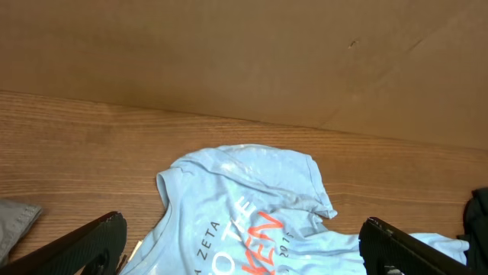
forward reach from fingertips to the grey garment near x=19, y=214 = 0.141 m
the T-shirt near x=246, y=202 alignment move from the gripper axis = right by 0.002 m / down by 0.218 m
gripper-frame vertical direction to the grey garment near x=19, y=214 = down
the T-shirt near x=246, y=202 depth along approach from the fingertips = 0.270 m
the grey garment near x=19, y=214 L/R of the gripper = left
